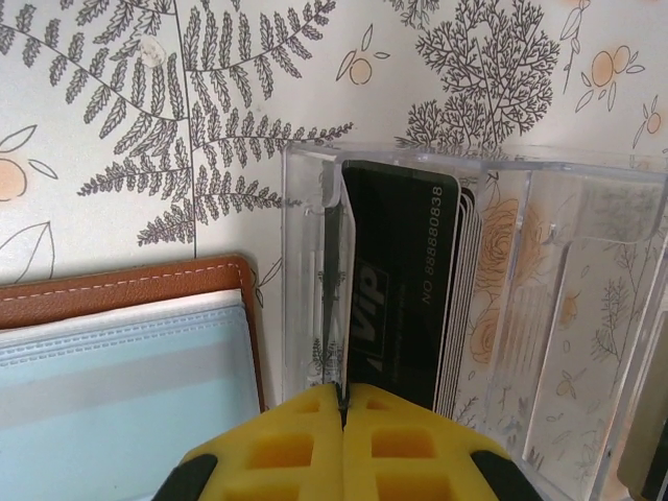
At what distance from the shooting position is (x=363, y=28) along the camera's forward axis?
0.392 feet

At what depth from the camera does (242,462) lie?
61 millimetres

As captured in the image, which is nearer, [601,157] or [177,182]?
[177,182]

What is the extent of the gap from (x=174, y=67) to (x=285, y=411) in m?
0.089

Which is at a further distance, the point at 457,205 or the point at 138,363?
the point at 138,363

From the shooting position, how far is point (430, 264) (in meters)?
0.090

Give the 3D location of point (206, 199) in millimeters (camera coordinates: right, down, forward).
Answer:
(-38, -15, 118)

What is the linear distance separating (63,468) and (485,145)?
0.554ft

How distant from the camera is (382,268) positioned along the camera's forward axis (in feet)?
0.324

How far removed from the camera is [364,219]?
0.099m

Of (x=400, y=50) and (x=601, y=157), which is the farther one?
(x=601, y=157)

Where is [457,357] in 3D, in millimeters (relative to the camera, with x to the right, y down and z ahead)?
(29, 26, 97)

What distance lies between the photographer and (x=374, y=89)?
0.126 meters

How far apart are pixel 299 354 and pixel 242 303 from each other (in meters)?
0.030

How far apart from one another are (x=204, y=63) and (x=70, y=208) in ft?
0.171

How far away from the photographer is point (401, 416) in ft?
0.241

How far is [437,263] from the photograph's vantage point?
3.50 inches
